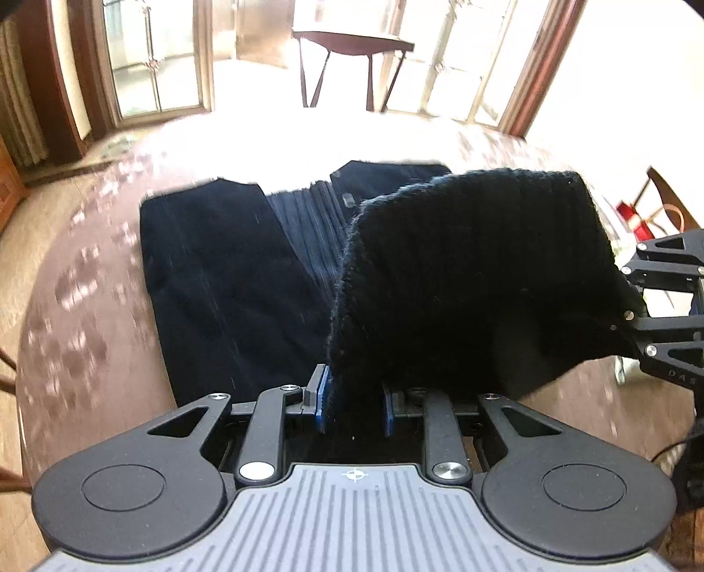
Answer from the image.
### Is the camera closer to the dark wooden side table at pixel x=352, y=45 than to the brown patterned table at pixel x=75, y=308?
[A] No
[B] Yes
A

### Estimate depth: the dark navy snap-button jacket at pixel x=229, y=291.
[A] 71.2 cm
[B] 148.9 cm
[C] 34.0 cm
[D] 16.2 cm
C

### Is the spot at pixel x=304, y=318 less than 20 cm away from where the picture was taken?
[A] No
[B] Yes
A

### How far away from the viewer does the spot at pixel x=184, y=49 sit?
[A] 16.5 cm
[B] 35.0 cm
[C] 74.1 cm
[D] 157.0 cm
D

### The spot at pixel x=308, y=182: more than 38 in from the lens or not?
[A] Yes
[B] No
B

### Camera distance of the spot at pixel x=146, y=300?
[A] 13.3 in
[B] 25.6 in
A

